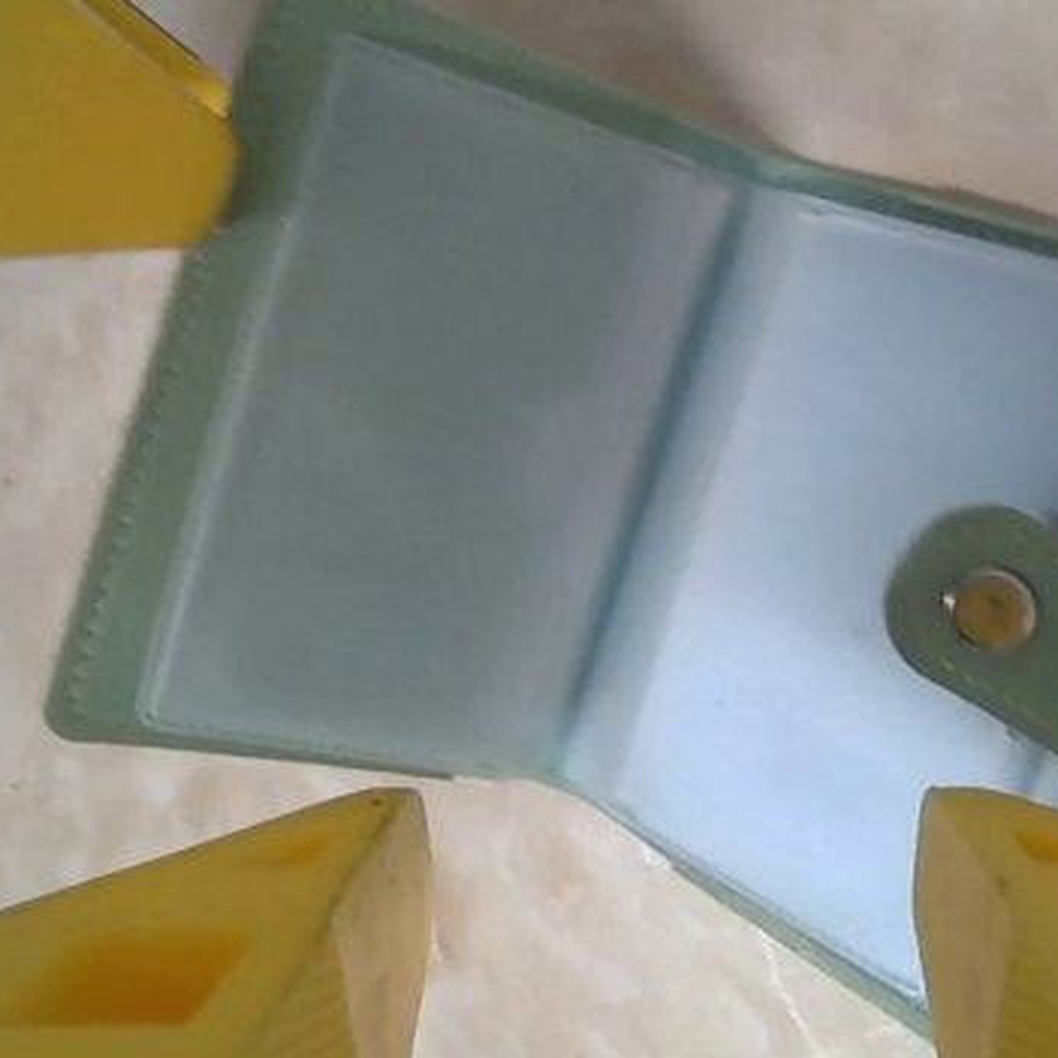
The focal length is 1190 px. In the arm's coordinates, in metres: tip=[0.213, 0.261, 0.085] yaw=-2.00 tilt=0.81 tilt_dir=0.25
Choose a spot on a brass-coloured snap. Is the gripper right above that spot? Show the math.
Brass-coloured snap: pixel (990, 604)
Spot straight below the gripper: (985, 736)
Gap right in the image ≈ 0.010 m
Gap up in the image ≈ 0.018 m
Image right, in the arm's axes = (cos(yaw), sin(yaw)) = (cos(-2.00), sin(-2.00)) = (-0.416, -0.909)
Image up, in the arm's axes = (-sin(yaw), cos(yaw)) = (0.909, -0.416)
Move = gap right * image right + gap up * image up = 0.010 * (-0.416, -0.909) + 0.018 * (0.909, -0.416) = (0.012, -0.017) m
New position = tip + move = (0.213, 0.261) + (0.012, -0.017) = (0.225, 0.244) m
Distance to move = sqrt(0.012^2 + (-0.017)^2) = 0.021 m
Lined up (within 0.02 m)? 0.021 >= 0.02, so no
